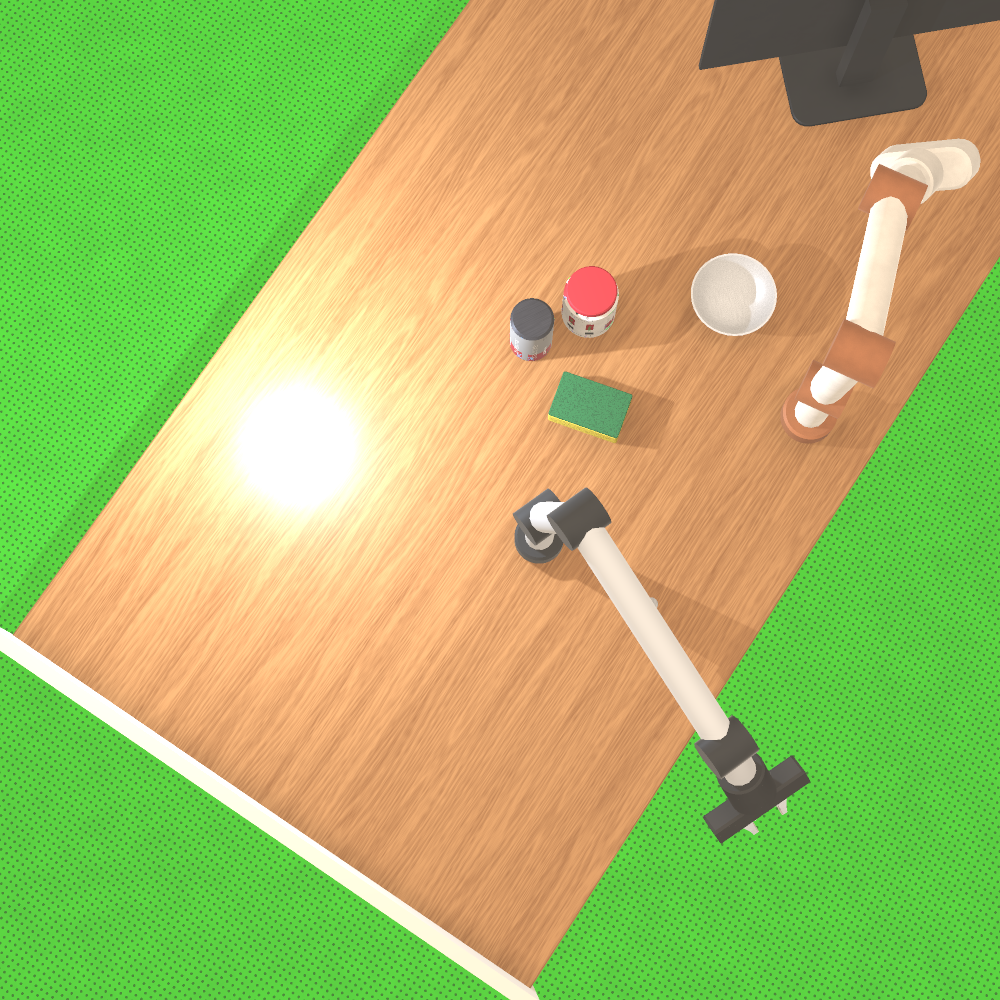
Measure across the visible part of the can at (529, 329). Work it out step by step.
Real span ~ 6.3 cm
Edge pixels: (510, 329), (552, 329)
Span in the image = 552 - 510 = 42 px
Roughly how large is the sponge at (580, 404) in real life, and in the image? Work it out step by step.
Real span ~ 11.1 cm
Edge pixels: (555, 395), (624, 419)
Span in the image = sqrt((624 - 555)**2 + (419 - 395)**2) = 73 px
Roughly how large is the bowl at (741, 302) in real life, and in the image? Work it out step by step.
Real span ~ 13.0 cm
Edge pixels: (704, 264), (763, 324)
Span in the image = sqrt((763 - 704)**2 + (324 - 264)**2) = 84 px
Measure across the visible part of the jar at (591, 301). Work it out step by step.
Real span ~ 8.1 cm
Edge pixels: (563, 296), (616, 307)
Span in the image = sqrt((616 - 563)**2 + (307 - 296)**2) = 54 px
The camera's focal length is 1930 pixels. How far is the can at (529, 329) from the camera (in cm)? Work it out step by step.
Depth = focal length * real span / span in the image = 1930 * 6.3 / 42 = 289.5 cm
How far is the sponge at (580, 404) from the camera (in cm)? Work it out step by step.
Depth = focal length * real span / span in the image = 1930 * 11.1 / 73 = 293.5 cm
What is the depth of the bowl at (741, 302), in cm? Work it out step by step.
Depth = focal length * real span / span in the image = 1930 * 13.0 / 84 = 298.7 cm
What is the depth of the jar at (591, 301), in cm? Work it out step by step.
Depth = focal length * real span / span in the image = 1930 * 8.1 / 54 = 289.5 cm
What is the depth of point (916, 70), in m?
3.087
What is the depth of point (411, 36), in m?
4.120
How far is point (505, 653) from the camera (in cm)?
290.7
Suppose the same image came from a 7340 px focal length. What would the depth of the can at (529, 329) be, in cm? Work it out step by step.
Depth = focal length * real span / span in the image = 7340 * 6.3 / 42 = 1101.0 cm
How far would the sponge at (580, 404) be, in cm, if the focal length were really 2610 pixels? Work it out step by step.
Depth = focal length * real span / span in the image = 2610 * 11.1 / 73 = 396.9 cm
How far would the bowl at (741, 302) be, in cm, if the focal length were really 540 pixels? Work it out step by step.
Depth = focal length * real span / span in the image = 540 * 13.0 / 84 = 83.6 cm
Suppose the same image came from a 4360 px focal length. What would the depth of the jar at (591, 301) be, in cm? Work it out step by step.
Depth = focal length * real span / span in the image = 4360 * 8.1 / 54 = 654.0 cm
